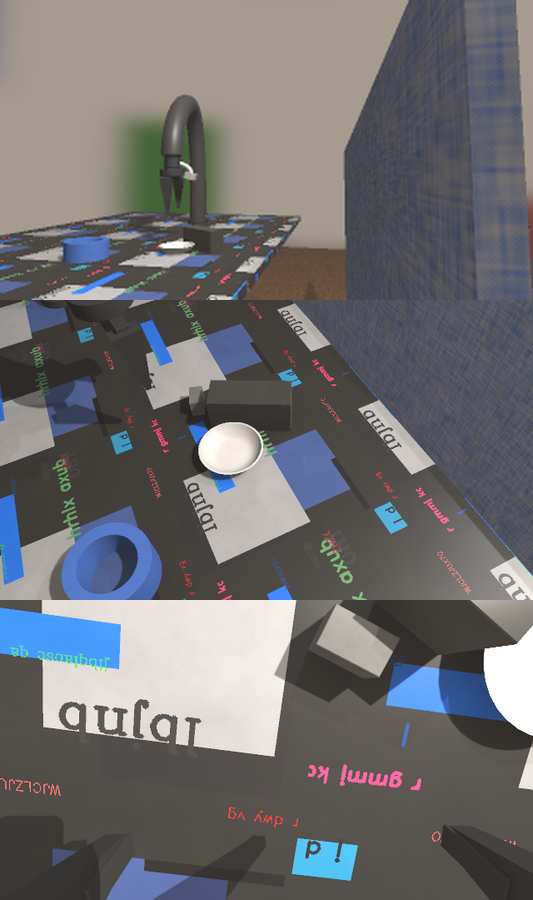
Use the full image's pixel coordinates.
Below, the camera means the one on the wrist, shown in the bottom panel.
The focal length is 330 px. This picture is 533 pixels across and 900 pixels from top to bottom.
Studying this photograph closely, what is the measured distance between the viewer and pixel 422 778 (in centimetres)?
21.6

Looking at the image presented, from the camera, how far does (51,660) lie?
0.200 meters

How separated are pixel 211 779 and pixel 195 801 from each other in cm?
1.9

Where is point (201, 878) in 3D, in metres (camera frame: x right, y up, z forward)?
(-0.046, -0.090, 0.231)

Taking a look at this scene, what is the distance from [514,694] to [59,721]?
0.921ft

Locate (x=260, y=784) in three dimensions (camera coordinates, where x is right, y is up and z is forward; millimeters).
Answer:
(-4, -23, 217)

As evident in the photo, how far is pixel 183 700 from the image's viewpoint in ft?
0.673

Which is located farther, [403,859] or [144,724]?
[403,859]

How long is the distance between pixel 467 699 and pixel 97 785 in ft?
0.793

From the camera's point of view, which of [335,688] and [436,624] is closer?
[436,624]

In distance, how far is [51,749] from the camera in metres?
0.211

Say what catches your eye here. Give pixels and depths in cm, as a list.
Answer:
- block (353,642): 16.8 cm

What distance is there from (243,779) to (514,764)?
177mm

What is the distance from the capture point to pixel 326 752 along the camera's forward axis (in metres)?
0.212

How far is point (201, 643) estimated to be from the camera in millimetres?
198

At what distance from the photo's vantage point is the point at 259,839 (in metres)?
0.225

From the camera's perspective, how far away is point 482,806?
22.1 cm

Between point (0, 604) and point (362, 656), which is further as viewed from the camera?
point (0, 604)
